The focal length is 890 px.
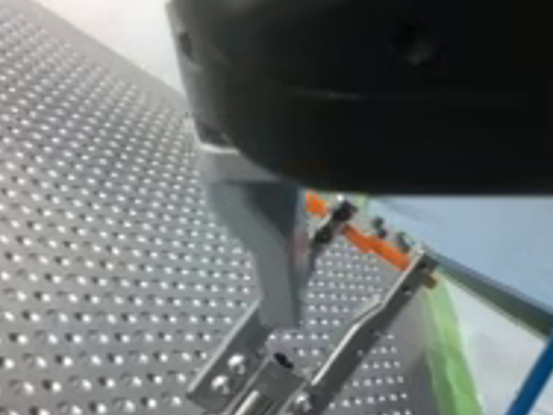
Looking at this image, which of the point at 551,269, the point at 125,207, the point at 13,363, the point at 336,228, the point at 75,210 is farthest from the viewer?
the point at 551,269

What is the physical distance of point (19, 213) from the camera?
0.48 meters

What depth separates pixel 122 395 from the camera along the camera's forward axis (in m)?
0.39

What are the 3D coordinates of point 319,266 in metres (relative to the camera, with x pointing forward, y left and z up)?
(0.672, -0.032, -0.044)

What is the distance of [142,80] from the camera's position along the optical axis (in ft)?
2.68

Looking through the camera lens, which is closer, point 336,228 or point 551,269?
point 336,228

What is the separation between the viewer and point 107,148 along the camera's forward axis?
632 mm

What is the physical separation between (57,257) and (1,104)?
16.3cm

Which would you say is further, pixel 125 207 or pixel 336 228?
pixel 125 207

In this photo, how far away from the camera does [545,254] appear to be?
3.397ft

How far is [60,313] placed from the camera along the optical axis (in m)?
0.42

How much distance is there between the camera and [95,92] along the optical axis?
71.3 cm

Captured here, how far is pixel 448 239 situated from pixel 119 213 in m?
0.48

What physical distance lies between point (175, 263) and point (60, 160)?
99 millimetres

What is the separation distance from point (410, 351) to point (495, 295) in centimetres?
30.7

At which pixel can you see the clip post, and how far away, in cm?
(272, 392), 22.1 cm

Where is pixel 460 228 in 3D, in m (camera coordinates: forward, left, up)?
(0.982, -0.204, -0.022)

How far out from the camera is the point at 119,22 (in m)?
1.23
